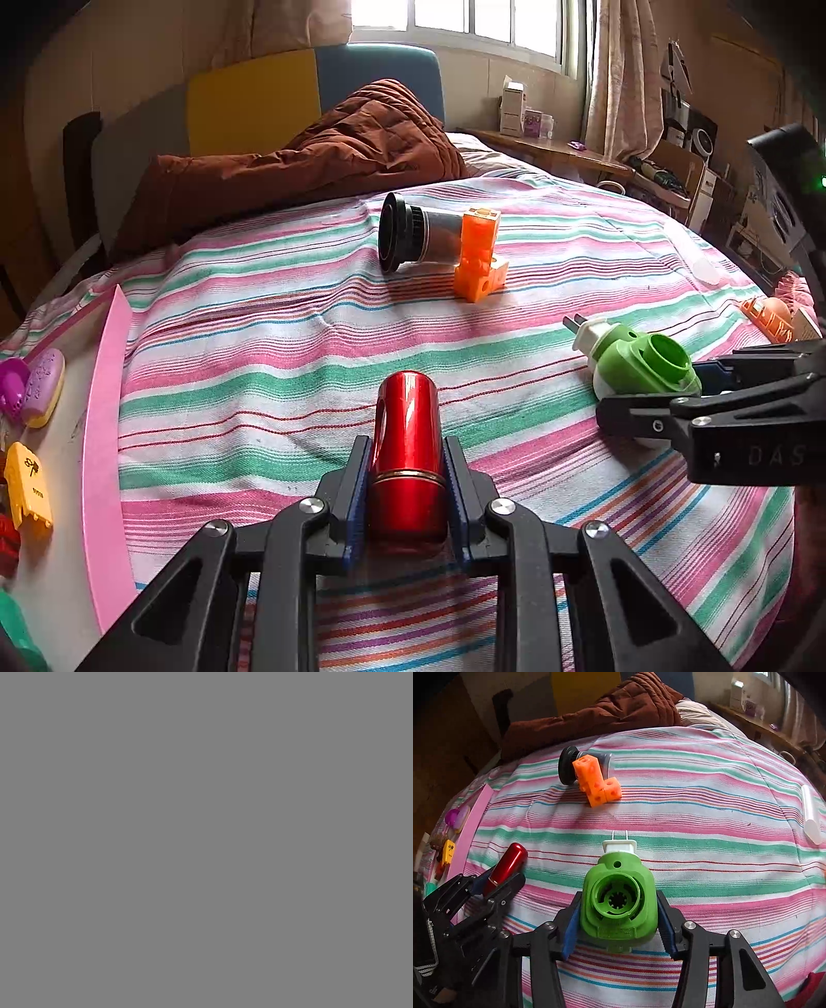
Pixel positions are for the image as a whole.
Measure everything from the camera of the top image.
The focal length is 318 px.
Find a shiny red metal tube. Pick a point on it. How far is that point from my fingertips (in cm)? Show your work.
Where the fingertips would meet: pixel (405, 443), depth ≈ 13.1 cm
Shiny red metal tube: pixel (407, 408), depth ≈ 11.6 cm
Ahead = object depth - fingertip depth = 11.6 - 13.1 = -1.5 cm
Right of the fingertips ≈ 0.1 cm
Down from the fingertips ≈ -1.7 cm
Distance = sqrt(ahead^2 + right^2 + down^2) = sqrt((-1.5)^2 + 0.1^2 + (-1.7)^2) = 2.3 cm
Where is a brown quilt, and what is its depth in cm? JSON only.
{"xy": [309, 156], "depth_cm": 30.2}
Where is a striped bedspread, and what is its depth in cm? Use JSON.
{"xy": [257, 362], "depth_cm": 15.6}
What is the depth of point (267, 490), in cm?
10.5
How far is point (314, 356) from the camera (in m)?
0.16
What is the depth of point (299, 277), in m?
0.22
